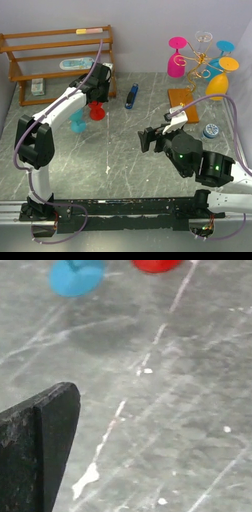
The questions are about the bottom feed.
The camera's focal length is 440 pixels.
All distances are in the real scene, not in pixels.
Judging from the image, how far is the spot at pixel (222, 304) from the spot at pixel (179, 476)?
Around 20.5 cm, point to point.
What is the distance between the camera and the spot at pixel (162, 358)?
The depth is 49.6 cm.
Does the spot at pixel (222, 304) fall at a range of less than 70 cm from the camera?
yes
